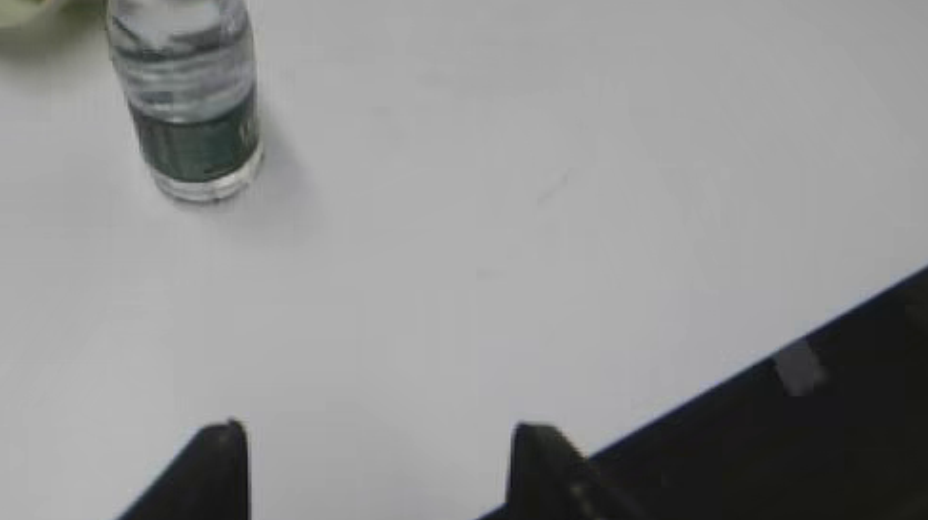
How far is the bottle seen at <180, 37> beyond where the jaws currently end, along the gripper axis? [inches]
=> about 9.9 in
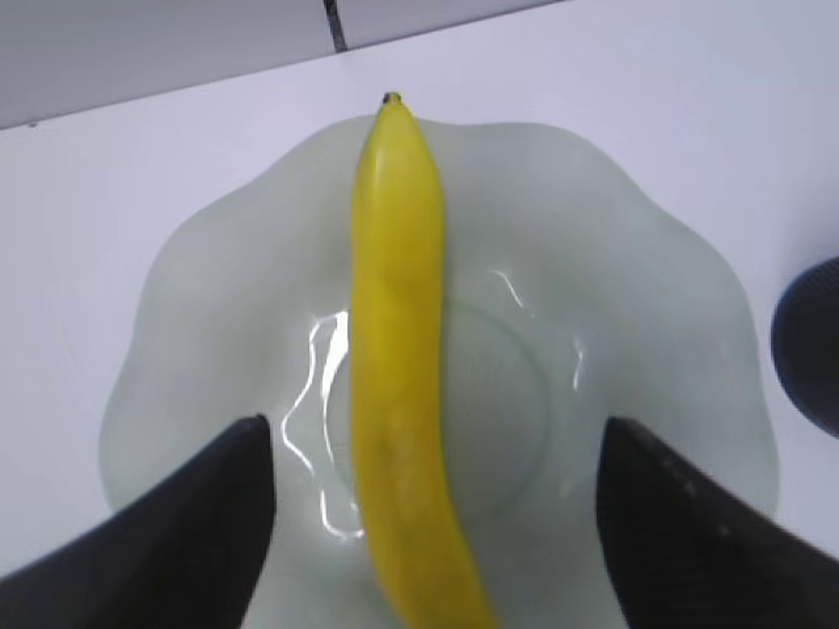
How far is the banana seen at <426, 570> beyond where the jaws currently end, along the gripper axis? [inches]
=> about 2.5 in
